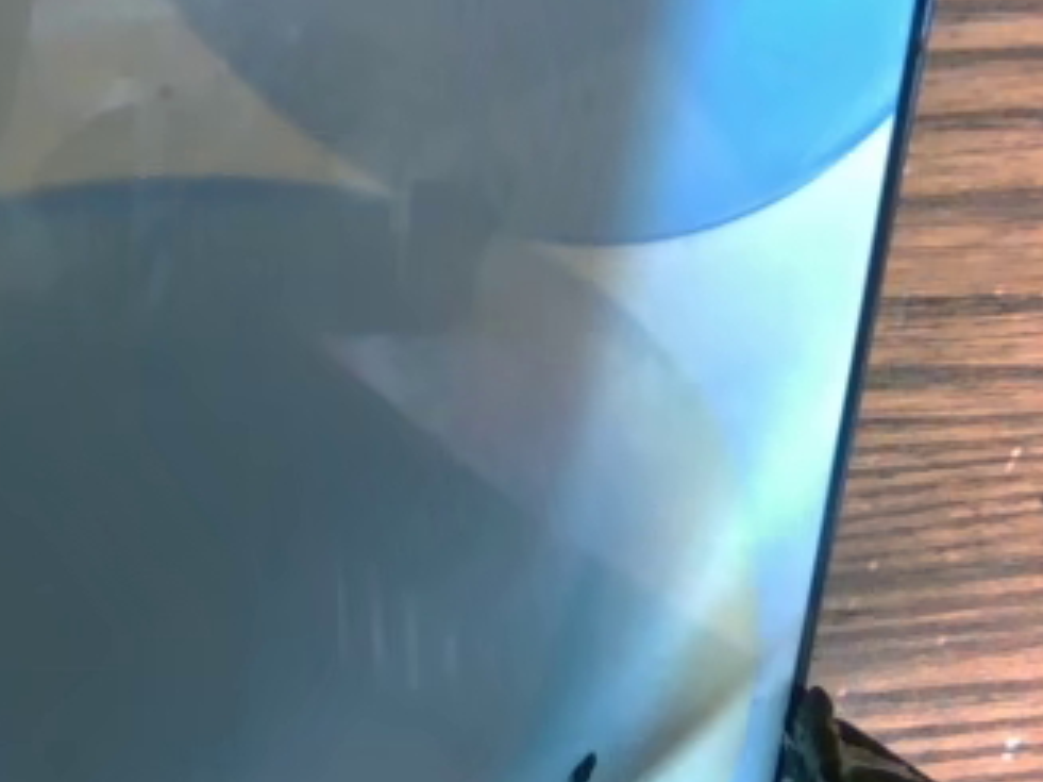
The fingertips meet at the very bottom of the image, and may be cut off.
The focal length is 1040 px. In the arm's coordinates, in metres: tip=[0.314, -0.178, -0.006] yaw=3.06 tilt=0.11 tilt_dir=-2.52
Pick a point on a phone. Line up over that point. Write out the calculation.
Phone: at (208, 205)
Going straight down, the gripper lands at: (432, 764)
Offset right in the image: about -0.015 m
Offset up in the image: about 0.054 m
Image right, in the arm's axes = (cos(yaw), sin(yaw)) = (cos(3.06), sin(3.06)) = (-0.997, 0.082)
Image up, in the arm's axes = (-sin(yaw), cos(yaw)) = (-0.082, -0.997)
Move = offset right * image right + offset up * image up = -0.015 * (-0.997, 0.082) + 0.054 * (-0.082, -0.997) = (0.011, -0.055) m
New position = tip + move = (0.314, -0.178) + (0.011, -0.055) = (0.325, -0.233) m
Distance to move = sqrt(0.011^2 + (-0.055)^2) = 0.056 m
Lined up before the move (within 0.02 m)? 0.056 >= 0.02, so no
